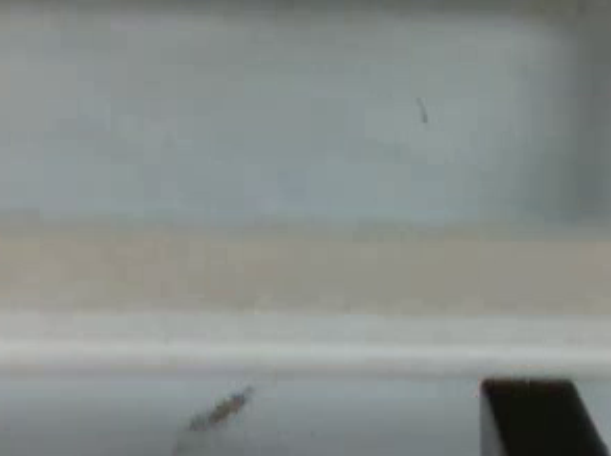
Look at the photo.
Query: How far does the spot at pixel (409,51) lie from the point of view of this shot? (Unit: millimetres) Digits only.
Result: 427
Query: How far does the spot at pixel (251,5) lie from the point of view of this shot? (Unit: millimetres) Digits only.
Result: 429
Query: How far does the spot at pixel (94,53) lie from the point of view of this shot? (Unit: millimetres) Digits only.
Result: 433
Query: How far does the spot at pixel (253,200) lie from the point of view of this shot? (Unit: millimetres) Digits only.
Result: 440
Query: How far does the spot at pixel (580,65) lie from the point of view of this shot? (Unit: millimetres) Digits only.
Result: 423
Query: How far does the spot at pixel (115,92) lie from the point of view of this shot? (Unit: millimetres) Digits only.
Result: 434
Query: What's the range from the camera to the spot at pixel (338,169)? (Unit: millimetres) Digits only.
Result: 436
